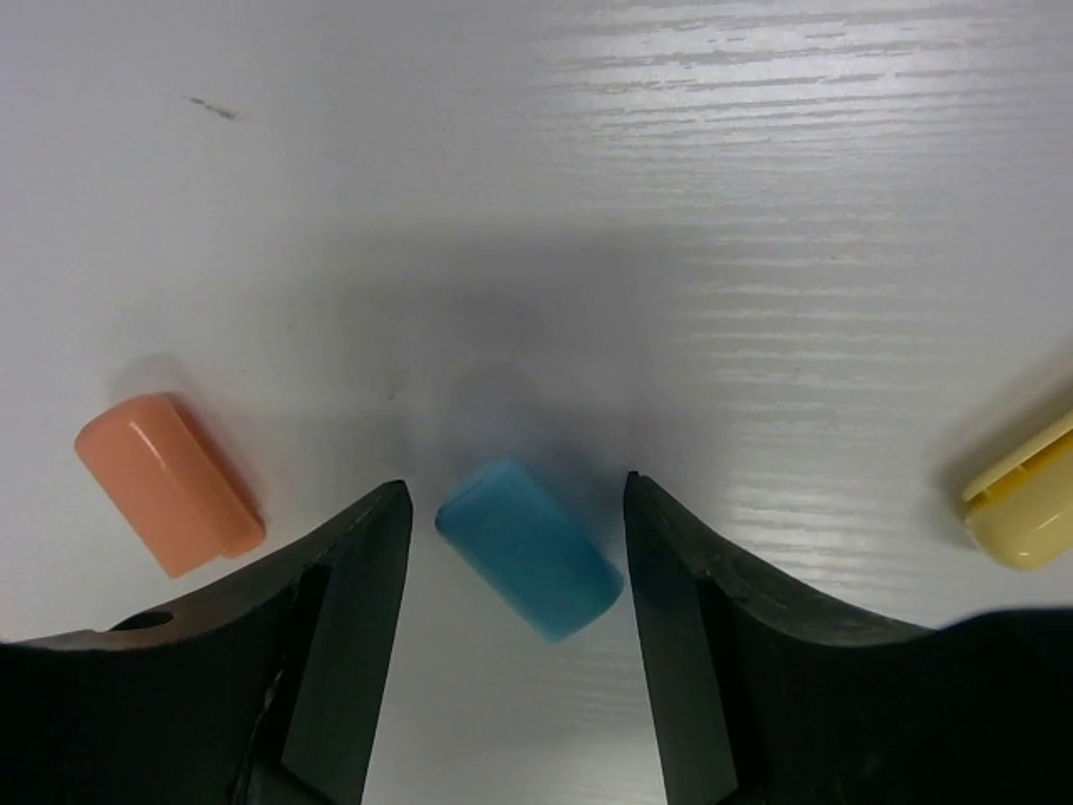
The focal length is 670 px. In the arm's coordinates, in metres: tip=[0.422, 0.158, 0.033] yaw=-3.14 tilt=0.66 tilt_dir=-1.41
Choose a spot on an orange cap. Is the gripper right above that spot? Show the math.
Orange cap: at (168, 483)
Going straight down, the gripper lands at: (516, 492)
Offset right in the image: about -0.077 m
Offset up in the image: about 0.004 m
Image right, in the arm's axes = (cos(yaw), sin(yaw)) = (cos(-3.14), sin(-3.14)) = (-1.000, -0.002)
Image up, in the arm's axes = (-sin(yaw), cos(yaw)) = (0.002, -1.000)
Move = offset right * image right + offset up * image up = -0.077 * (-1.000, -0.002) + 0.004 * (0.002, -1.000) = (0.077, -0.004) m
Goal = tip + move = (0.422, 0.158) + (0.077, -0.004) = (0.499, 0.154) m
Distance to move = sqrt(0.077^2 + (-0.004)^2) = 0.077 m
Lined up (within 0.02 m)? 0.077 >= 0.02, so no
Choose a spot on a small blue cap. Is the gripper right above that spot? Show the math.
Small blue cap: at (528, 545)
Going straight down, the gripper lands at: (516, 492)
Offset right in the image: about 0.003 m
Offset up in the image: about -0.010 m
Image right, in the arm's axes = (cos(yaw), sin(yaw)) = (cos(-3.14), sin(-3.14)) = (-1.000, -0.002)
Image up, in the arm's axes = (-sin(yaw), cos(yaw)) = (0.002, -1.000)
Move = offset right * image right + offset up * image up = 0.003 * (-1.000, -0.002) + (-0.010) * (0.002, -1.000) = (-0.003, 0.010) m
Goal = tip + move = (0.422, 0.158) + (-0.003, 0.010) = (0.419, 0.168) m
Distance to move = sqrt((-0.003)^2 + 0.010^2) = 0.010 m
Lined up (within 0.02 m)? 0.010 < 0.02, so yes
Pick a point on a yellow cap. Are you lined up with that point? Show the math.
Yellow cap: at (1023, 497)
Going straight down, the gripper lands at: (516, 492)
Offset right in the image: about 0.100 m
Offset up in the image: about 0.006 m
Image right, in the arm's axes = (cos(yaw), sin(yaw)) = (cos(-3.14), sin(-3.14)) = (-1.000, -0.002)
Image up, in the arm's axes = (-sin(yaw), cos(yaw)) = (0.002, -1.000)
Move = offset right * image right + offset up * image up = 0.100 * (-1.000, -0.002) + 0.006 * (0.002, -1.000) = (-0.100, -0.006) m
Goal = tip + move = (0.422, 0.158) + (-0.100, -0.006) = (0.322, 0.152) m
Distance to move = sqrt((-0.100)^2 + (-0.006)^2) = 0.100 m
Lined up (within 0.02 m)? 0.100 >= 0.02, so no
